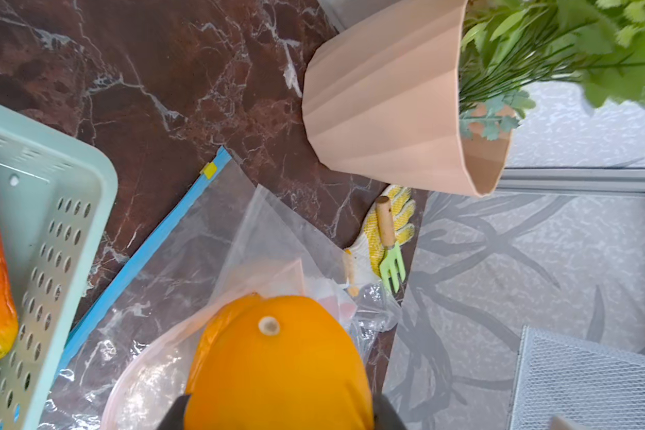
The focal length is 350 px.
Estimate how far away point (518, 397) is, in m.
0.48
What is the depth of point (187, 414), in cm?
7.8
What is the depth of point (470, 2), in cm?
27.7
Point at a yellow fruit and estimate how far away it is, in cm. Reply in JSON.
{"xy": [279, 415], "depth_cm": 7.3}
